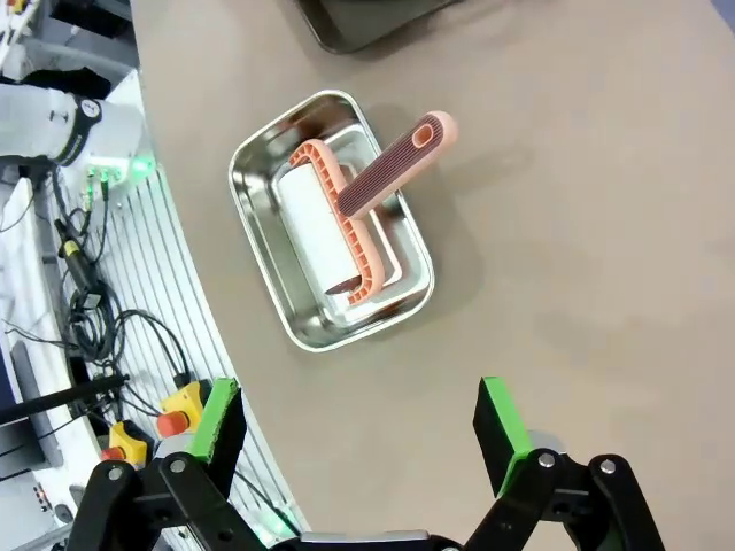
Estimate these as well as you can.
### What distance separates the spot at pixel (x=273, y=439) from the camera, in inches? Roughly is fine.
Around 16 in

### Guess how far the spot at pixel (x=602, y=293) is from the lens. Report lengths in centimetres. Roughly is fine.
Around 29 cm

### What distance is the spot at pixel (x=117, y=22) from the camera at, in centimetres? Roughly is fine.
Around 160 cm

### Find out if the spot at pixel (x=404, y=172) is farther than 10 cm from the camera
Yep

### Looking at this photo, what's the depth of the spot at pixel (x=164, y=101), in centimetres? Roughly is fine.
Around 43 cm

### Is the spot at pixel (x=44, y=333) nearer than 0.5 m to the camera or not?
Nope

